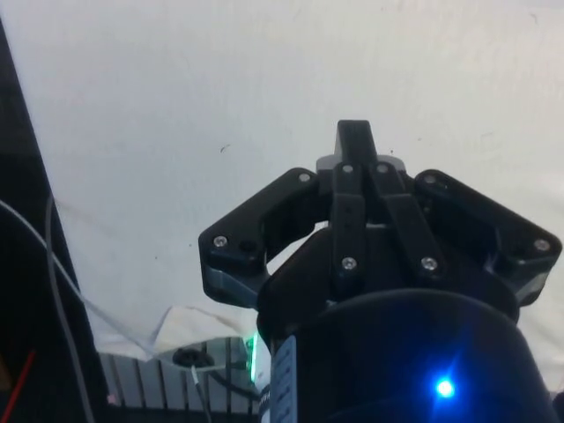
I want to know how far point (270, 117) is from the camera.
60.0 centimetres

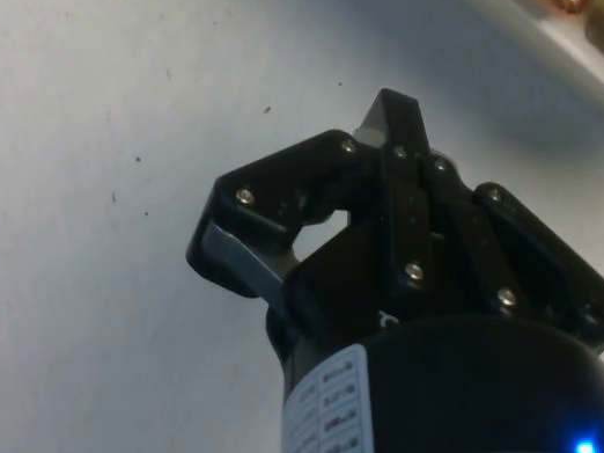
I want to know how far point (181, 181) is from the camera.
37.8 centimetres

